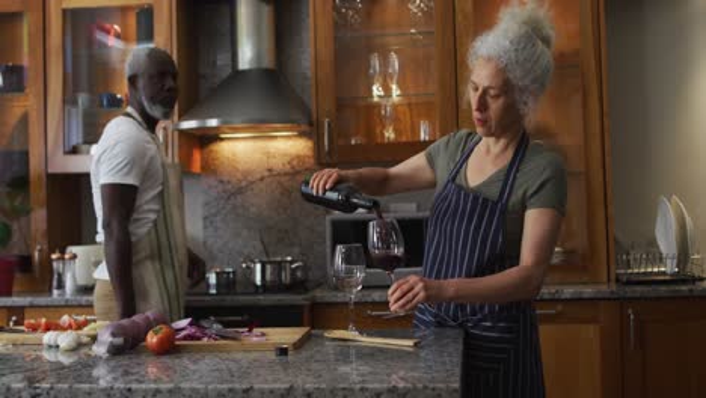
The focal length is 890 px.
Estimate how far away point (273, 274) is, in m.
3.467
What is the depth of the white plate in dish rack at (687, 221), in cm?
344.7
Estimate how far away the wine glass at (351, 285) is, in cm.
182.0
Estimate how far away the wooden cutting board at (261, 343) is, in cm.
175.0
